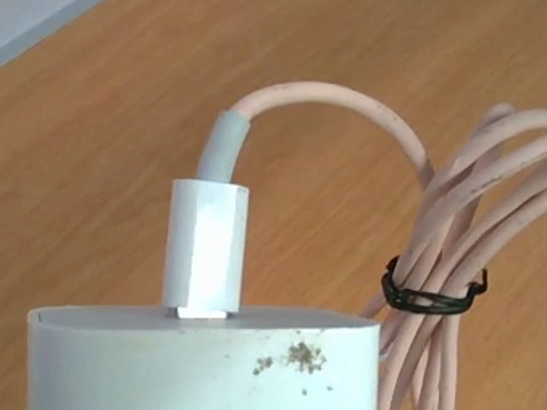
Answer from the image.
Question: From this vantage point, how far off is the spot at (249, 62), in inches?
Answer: around 19.3 in

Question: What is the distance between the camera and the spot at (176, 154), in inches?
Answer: around 17.1 in

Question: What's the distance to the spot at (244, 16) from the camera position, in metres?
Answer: around 0.522 m

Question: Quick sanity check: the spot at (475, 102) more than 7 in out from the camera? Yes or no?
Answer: yes

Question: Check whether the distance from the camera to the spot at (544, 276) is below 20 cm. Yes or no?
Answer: no

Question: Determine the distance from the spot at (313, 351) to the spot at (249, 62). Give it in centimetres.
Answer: around 44.2 cm

